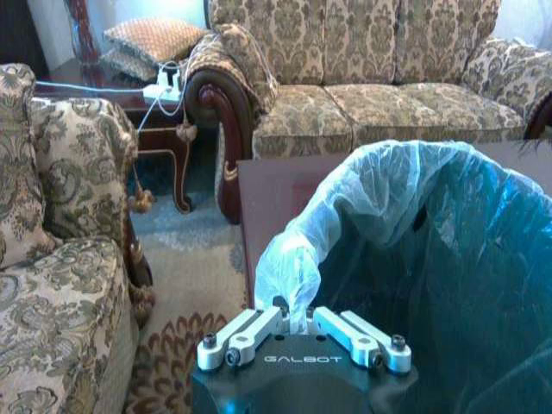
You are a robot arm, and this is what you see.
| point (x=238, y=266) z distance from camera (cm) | 138 |
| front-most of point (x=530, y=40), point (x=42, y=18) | point (x=42, y=18) |
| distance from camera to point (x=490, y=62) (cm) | 188 |
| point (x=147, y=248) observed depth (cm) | 144 |
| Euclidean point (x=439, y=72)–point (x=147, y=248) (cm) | 211 |
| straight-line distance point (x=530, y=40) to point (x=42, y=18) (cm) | 377 |
